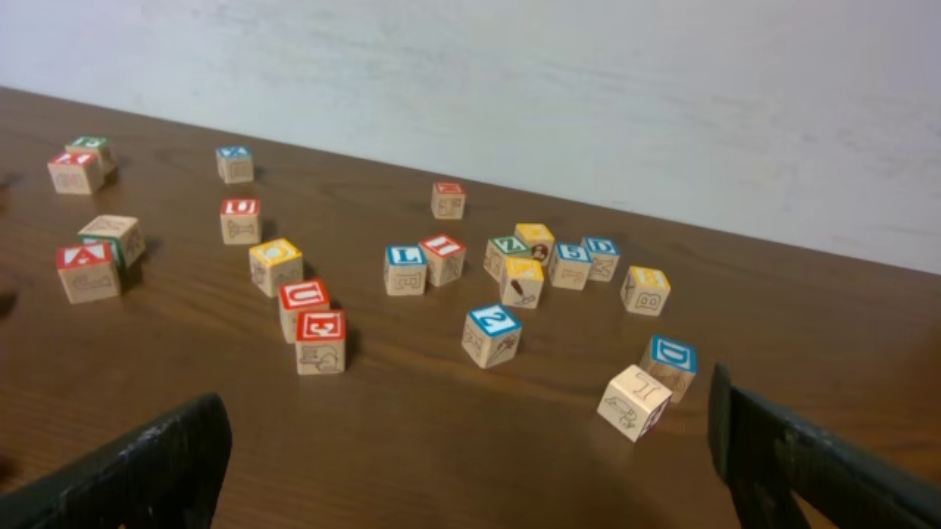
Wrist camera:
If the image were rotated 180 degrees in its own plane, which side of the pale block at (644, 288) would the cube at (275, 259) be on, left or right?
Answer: Right
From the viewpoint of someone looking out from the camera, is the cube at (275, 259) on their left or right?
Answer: Left
